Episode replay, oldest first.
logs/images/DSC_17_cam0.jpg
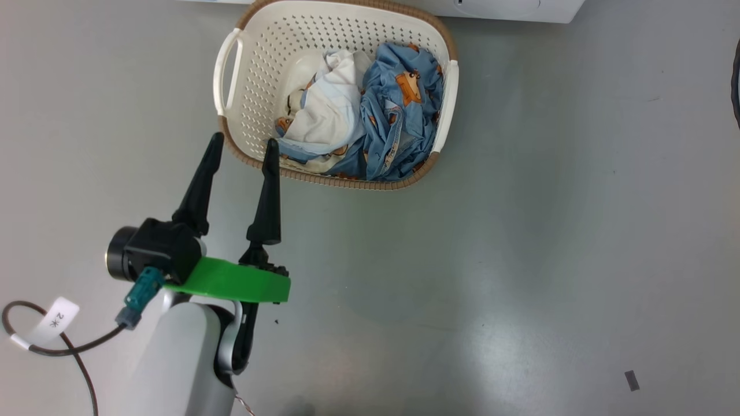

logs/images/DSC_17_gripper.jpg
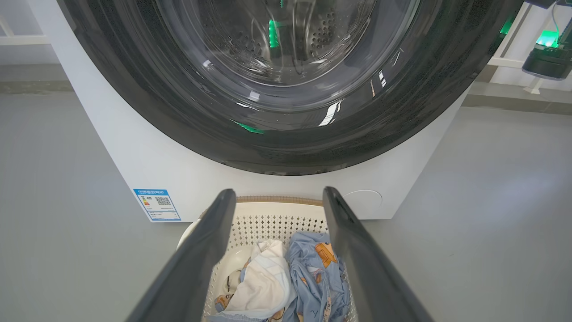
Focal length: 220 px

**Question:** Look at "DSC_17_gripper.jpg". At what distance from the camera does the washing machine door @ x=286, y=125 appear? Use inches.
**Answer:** 12.4 inches

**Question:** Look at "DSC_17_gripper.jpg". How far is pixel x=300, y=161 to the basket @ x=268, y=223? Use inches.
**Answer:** 7.1 inches

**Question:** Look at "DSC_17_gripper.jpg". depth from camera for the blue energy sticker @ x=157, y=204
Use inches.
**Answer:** 17.8 inches

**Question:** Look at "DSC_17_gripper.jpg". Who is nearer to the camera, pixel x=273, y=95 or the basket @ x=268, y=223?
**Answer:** pixel x=273, y=95

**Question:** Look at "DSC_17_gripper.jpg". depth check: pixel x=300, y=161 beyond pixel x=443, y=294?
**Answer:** nope

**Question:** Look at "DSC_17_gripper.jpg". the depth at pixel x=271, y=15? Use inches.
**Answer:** 11.3 inches

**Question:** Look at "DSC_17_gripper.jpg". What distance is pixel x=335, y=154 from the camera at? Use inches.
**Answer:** 13.0 inches

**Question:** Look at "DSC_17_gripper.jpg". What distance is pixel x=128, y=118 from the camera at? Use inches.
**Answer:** 12.7 inches

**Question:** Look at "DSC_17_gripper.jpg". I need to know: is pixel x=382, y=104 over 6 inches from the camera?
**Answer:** yep

